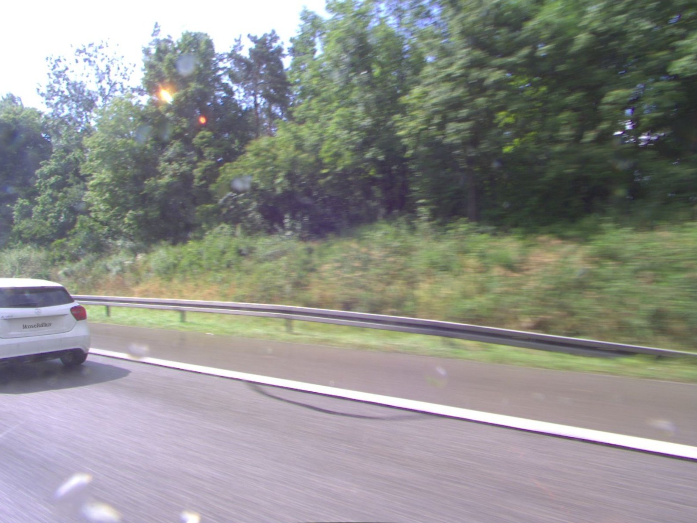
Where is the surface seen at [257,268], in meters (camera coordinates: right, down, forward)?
(-3.57, 0.27, 16.69)

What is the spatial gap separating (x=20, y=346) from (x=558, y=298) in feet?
34.4

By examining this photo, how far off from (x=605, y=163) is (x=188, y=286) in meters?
15.9

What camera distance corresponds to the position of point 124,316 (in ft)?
47.2

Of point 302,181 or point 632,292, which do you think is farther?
point 302,181

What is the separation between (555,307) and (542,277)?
38.3 inches

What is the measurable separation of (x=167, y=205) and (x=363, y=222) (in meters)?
14.3

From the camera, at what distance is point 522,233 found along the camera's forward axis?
14034 mm

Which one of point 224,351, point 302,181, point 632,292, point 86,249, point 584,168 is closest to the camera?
point 224,351

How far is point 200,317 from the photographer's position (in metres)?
14.8

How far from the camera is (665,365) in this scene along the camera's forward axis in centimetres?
645

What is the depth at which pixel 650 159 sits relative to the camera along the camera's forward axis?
14.7 metres

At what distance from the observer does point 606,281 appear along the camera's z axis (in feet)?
32.7

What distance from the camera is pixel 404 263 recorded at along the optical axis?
1361 centimetres

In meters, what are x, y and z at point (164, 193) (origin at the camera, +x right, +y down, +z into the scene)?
(-10.05, -3.57, 23.27)

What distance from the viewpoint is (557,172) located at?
43.5 feet

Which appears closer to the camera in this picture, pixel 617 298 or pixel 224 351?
pixel 224 351

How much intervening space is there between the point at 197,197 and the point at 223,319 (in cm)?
1429

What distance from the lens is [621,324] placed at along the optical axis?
29.8ft

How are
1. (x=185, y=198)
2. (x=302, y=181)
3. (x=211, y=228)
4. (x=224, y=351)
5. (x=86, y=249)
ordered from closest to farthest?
(x=224, y=351)
(x=302, y=181)
(x=211, y=228)
(x=185, y=198)
(x=86, y=249)

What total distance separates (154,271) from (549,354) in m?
18.4

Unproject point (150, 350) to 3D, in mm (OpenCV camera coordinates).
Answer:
(-3921, 1701, 8434)

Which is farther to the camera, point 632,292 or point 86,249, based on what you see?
point 86,249
